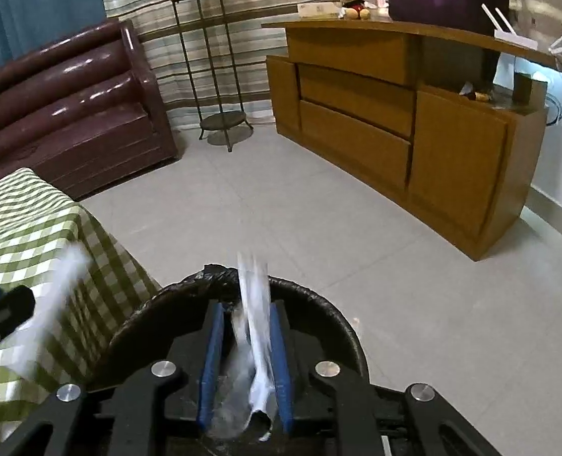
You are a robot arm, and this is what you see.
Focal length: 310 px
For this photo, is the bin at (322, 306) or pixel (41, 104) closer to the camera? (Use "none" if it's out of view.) The bin at (322, 306).
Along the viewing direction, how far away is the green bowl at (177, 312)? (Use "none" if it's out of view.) none
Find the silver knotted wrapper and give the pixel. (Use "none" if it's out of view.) (254, 347)
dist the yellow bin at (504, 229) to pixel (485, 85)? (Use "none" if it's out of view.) none
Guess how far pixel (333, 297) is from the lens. 871 millimetres.
